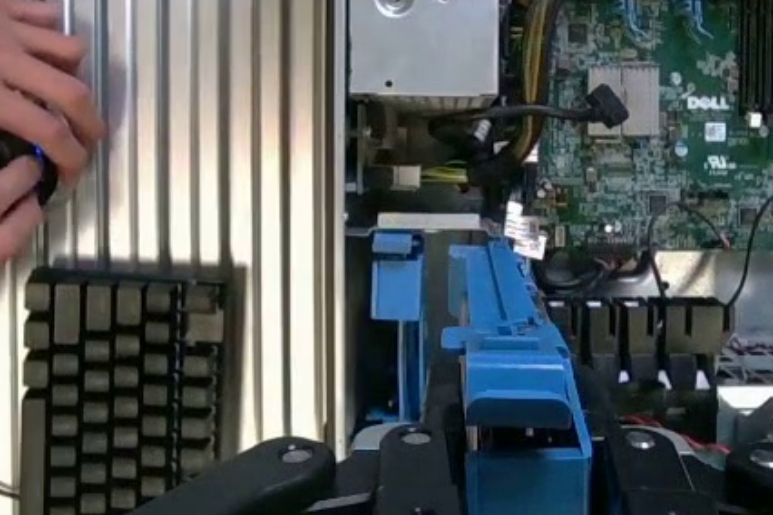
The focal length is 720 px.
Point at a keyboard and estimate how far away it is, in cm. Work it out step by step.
Pixel: (124, 367)
Endpoints: (22, 416), (217, 425)
Size in the image = sqrt((217 - 22)^2 + (425 - 416)^2) = 195 px
Physical size: about 12.1 cm
Distance = focal length * physical size / size in the image = 720 * 12.1 / 195 = 44.7 cm
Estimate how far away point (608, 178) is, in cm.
45.4
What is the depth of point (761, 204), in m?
0.456
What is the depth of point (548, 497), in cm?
11.2
